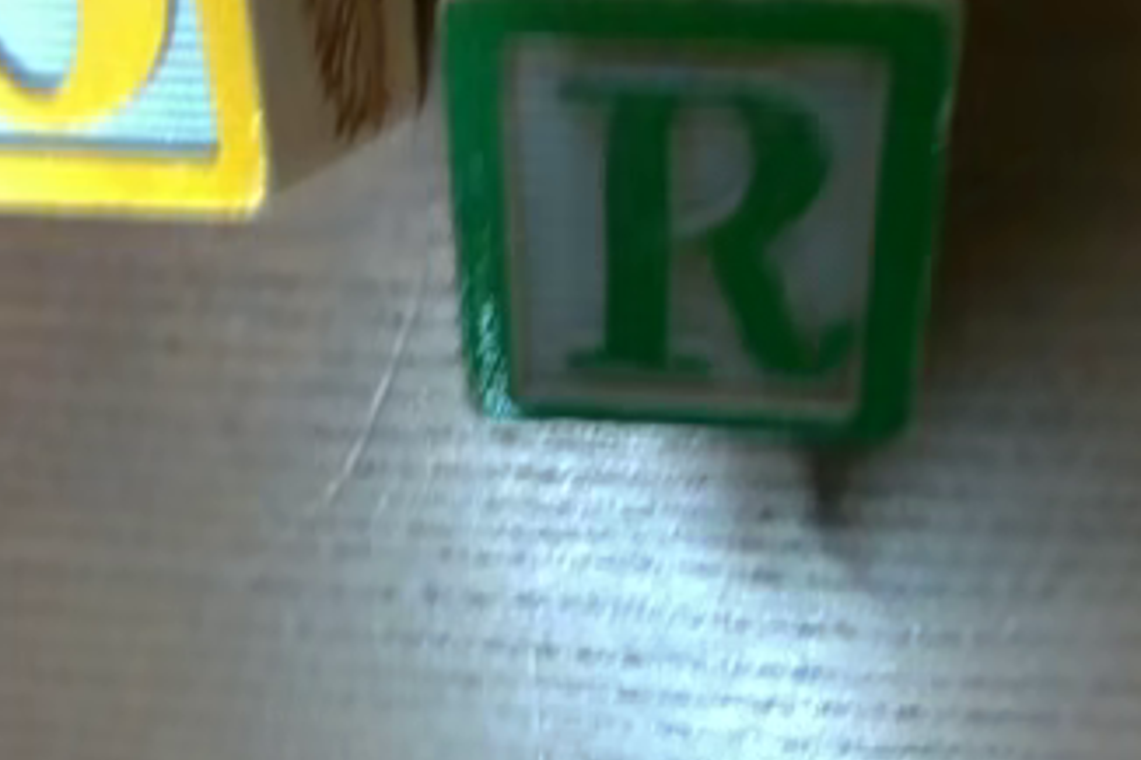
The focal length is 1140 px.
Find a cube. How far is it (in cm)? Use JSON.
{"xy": [701, 99], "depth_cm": 7.0}
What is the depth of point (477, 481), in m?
0.114
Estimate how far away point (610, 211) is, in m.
0.074
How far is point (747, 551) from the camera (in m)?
0.115
